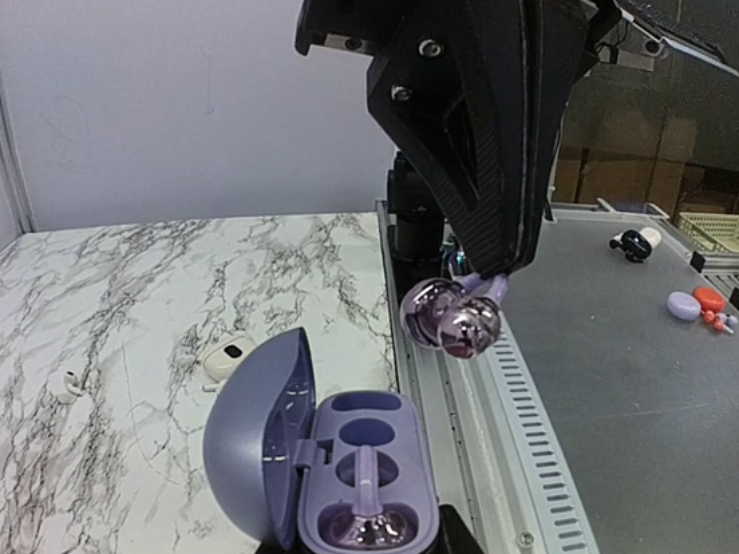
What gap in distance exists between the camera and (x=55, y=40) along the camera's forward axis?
59.5 cm

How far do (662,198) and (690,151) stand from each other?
0.388m

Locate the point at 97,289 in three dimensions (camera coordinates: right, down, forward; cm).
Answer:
(-36.7, 1.5, 53.4)

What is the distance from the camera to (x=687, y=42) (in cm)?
53.5

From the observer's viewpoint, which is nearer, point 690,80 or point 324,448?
point 324,448

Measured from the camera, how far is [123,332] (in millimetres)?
455

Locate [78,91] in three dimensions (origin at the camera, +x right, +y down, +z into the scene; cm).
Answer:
(-51.9, -33.6, 64.8)

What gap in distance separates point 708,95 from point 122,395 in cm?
332.3

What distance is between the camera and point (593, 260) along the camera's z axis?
0.608 m

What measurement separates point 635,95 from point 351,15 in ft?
9.290

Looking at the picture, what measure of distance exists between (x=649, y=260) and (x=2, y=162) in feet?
3.866

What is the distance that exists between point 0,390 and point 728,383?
789 millimetres

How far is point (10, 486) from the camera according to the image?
266 millimetres

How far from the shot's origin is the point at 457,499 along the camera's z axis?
0.953 ft

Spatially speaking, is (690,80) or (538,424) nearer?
(538,424)

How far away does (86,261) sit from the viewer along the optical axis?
23.65 inches

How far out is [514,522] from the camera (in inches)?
10.68

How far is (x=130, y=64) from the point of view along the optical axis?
0.636 m

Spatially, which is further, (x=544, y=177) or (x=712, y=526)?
(x=712, y=526)

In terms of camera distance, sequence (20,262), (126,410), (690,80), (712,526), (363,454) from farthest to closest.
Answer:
1. (690,80)
2. (20,262)
3. (126,410)
4. (712,526)
5. (363,454)

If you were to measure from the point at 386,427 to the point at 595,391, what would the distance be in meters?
0.357

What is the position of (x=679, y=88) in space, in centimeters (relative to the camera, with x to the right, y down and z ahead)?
(193.5, -118.9, 220.6)

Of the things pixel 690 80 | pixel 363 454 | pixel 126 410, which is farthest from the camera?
pixel 690 80
